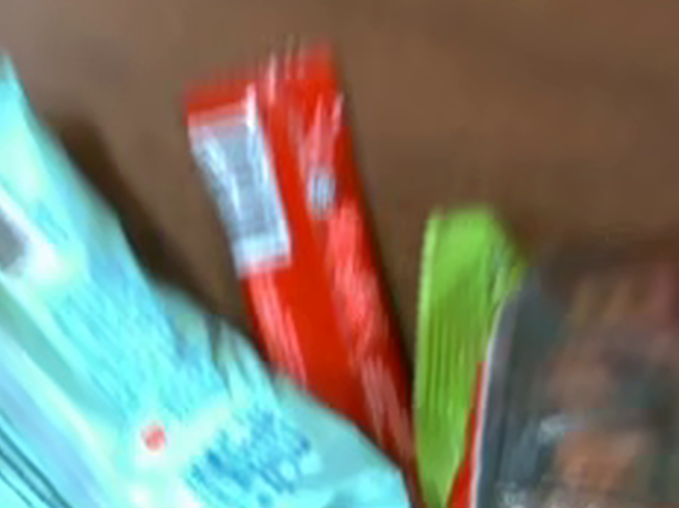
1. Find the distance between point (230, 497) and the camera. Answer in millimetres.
195 millimeters
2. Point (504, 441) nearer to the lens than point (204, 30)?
Yep
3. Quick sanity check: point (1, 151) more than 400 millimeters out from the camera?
Nope
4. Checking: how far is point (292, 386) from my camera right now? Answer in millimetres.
207 millimeters
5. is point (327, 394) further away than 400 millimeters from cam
Nope
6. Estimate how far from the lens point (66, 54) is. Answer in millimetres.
218 millimeters
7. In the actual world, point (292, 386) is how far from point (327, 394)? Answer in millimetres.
11 millimeters
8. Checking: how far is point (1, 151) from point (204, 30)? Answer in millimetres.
56 millimeters
